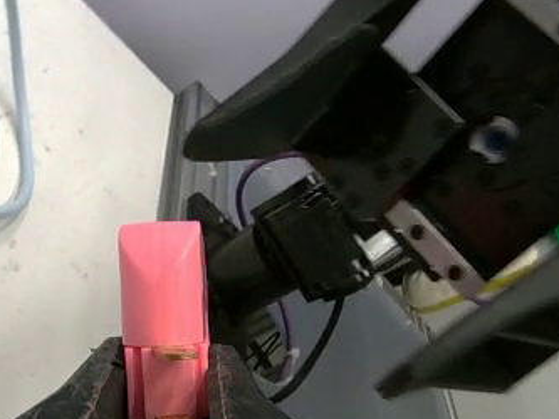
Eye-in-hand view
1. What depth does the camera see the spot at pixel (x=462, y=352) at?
About 17.2 cm
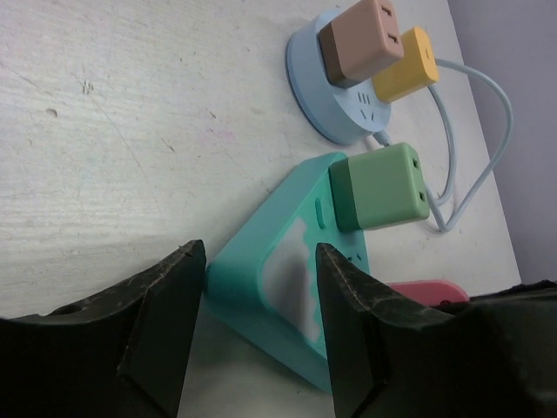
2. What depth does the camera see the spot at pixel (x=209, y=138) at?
About 19.0 cm
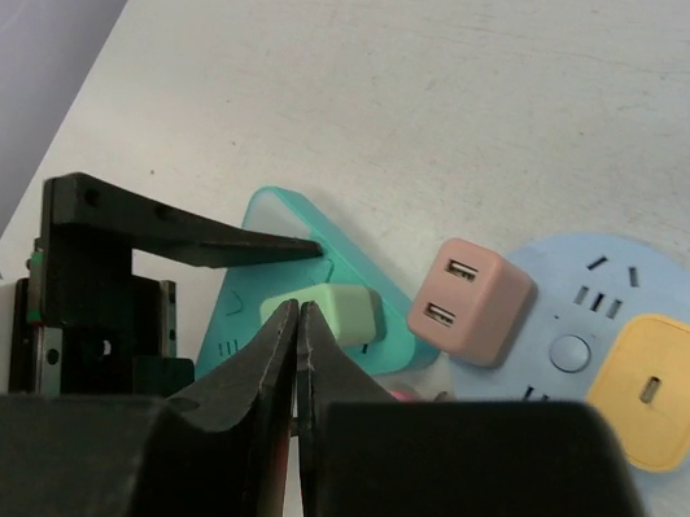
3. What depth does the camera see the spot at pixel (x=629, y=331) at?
About 15.5 cm
